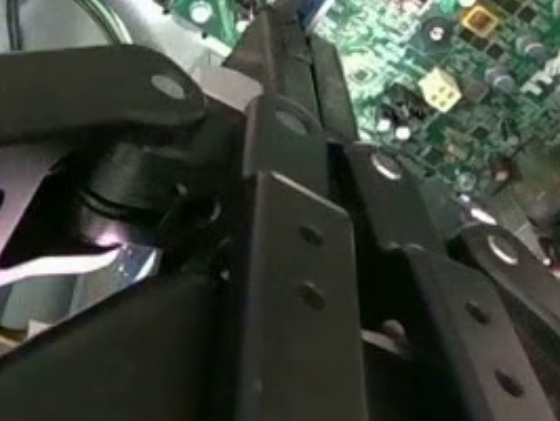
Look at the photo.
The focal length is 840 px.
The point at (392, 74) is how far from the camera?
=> roughly 321 millimetres
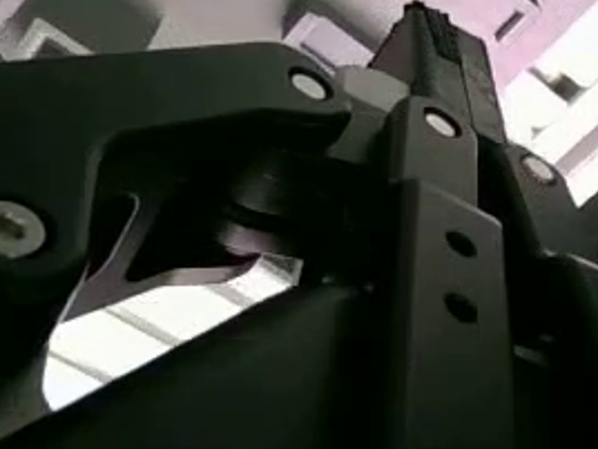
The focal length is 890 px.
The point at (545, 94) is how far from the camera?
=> roughly 311 millimetres
